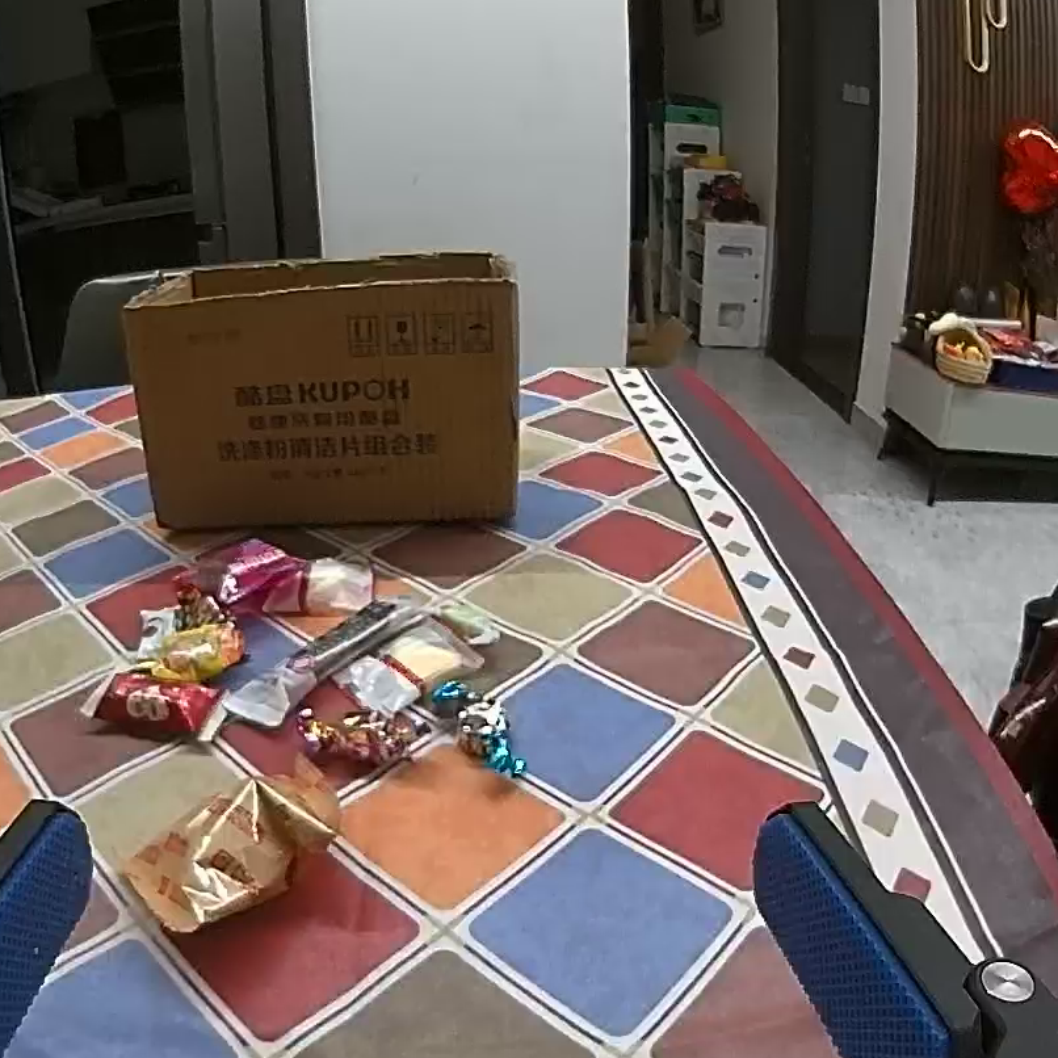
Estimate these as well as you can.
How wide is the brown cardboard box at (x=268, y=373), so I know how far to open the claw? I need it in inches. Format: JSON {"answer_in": 8.9}
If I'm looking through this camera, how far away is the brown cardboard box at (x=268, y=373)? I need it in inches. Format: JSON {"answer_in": 17.8}
